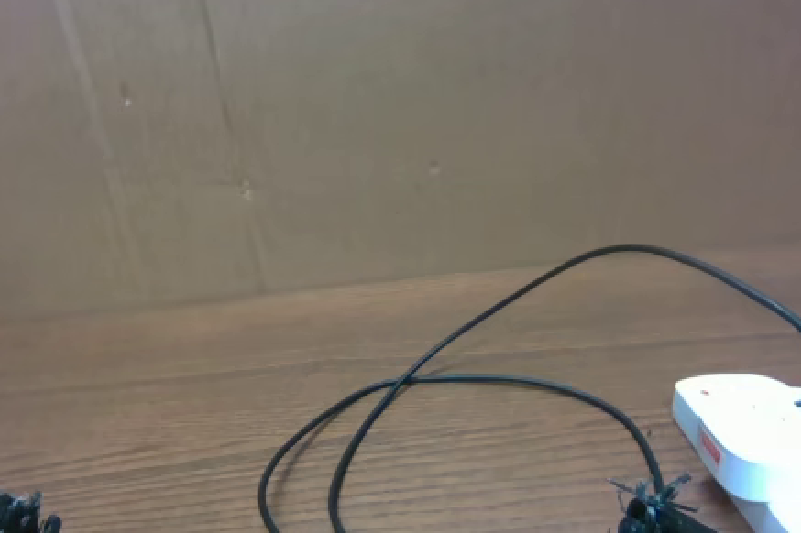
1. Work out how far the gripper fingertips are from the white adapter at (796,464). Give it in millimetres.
~267 mm
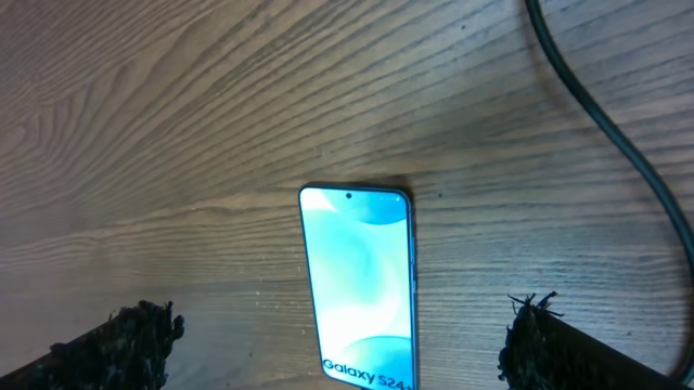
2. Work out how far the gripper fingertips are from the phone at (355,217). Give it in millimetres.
~126 mm
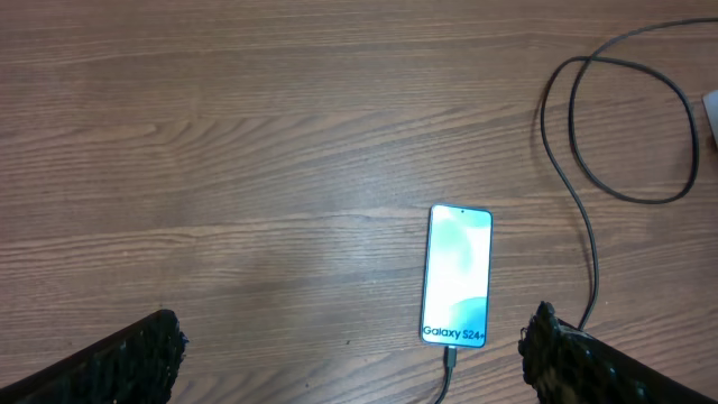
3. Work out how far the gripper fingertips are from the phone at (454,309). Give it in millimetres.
~347 mm
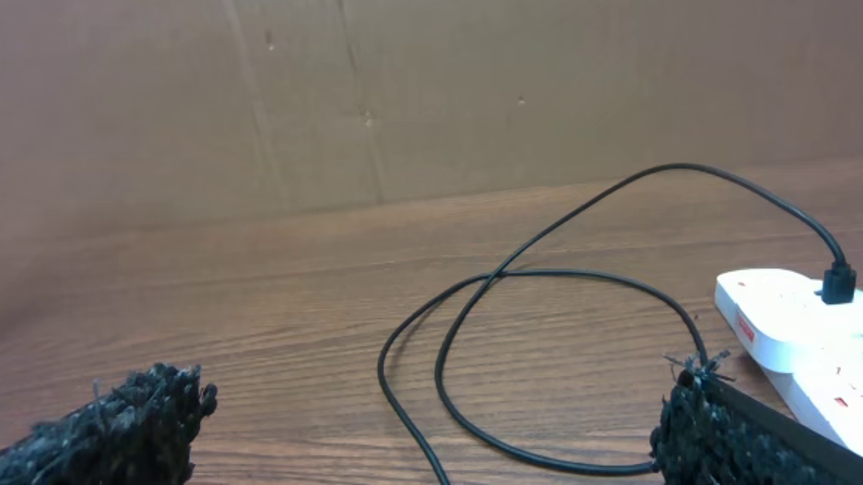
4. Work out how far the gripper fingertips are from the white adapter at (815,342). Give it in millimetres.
~267 mm
